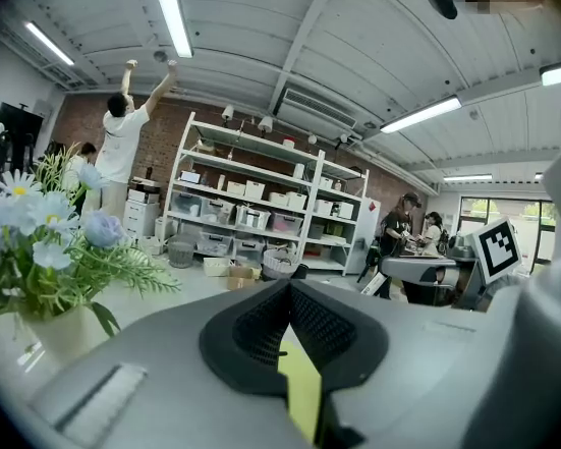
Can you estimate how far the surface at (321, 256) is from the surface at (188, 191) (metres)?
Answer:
It comes to 2.57 meters.
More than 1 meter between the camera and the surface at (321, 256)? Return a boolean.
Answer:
True
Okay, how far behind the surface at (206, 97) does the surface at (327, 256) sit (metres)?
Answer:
The gap is 1.00 meters.
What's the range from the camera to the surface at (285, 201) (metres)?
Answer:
It's 2.10 meters away.
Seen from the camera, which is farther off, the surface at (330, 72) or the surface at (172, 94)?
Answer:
Looks like the surface at (172, 94).
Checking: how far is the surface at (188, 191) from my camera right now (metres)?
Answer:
2.15 meters or so.
